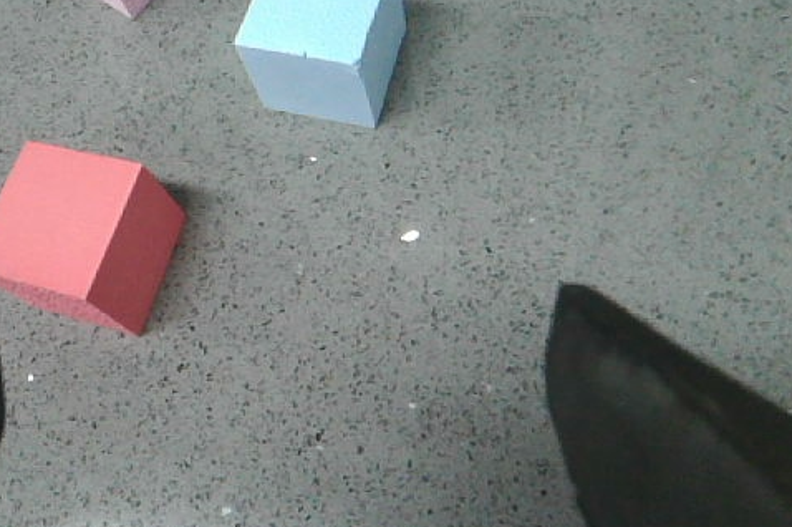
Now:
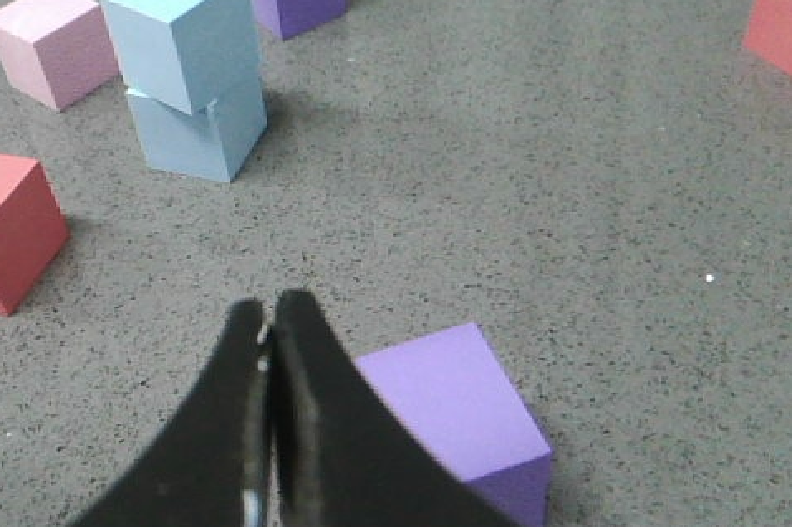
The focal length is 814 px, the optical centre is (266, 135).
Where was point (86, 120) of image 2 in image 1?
[170, 30]
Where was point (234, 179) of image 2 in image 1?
[378, 125]
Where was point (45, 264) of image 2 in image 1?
[167, 262]
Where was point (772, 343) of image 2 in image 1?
out of view
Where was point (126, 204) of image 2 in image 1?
[246, 166]
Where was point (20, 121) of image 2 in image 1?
[88, 35]
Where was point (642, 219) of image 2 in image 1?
out of view
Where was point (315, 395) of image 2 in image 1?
on the gripper
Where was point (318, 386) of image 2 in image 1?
on the gripper
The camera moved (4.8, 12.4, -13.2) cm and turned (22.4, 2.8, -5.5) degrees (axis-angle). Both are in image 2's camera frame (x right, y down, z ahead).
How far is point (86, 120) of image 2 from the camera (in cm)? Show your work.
In image 1: (170, 30)
Lens distortion: small
With the camera's turn undone = (170, 30) rotated by (-22.4, -2.8, 5.5) degrees = (121, 343)
Disparity in y = 343 - 120 = 223 px
Pixels from centre = 343 - 135 = 208 px
Depth = (focal length · move down - pixels from centre · move ahead) / disparity = (814 · 12.4 - 208 · (-13.2)) / 223 = (10093.6 - (-2745.6)) / 223 = 12839.2 / 223 = 57.6 cm
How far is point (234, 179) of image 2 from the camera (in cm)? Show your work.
In image 1: (378, 125)
Lens distortion: small
With the camera's turn undone = (378, 125) rotated by (-22.4, -2.8, 5.5) degrees = (329, 468)
Disparity in y = 468 - 179 = 289 px
Pixels from centre = 468 - 135 = 333 px
Depth = (focal length · move down - pixels from centre · move ahead) / disparity = (814 · 12.4 - 333 · (-13.2)) / 289 = (10093.6 - (-4395.6)) / 289 = 14489.2 / 289 = 50.1 cm
